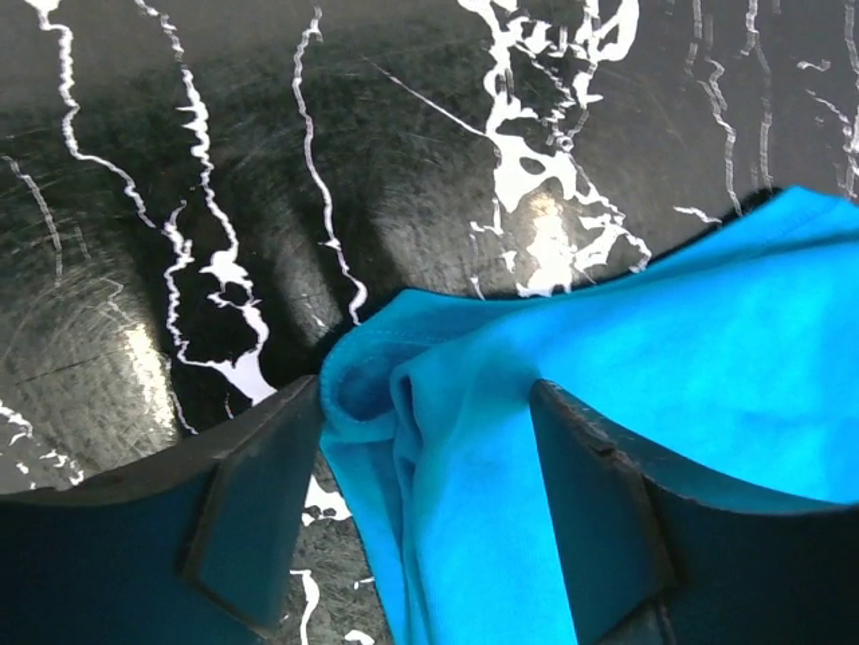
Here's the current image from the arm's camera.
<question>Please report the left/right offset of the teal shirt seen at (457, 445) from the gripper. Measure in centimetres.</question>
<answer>1 right</answer>
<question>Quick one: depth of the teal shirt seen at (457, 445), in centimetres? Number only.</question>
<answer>15</answer>
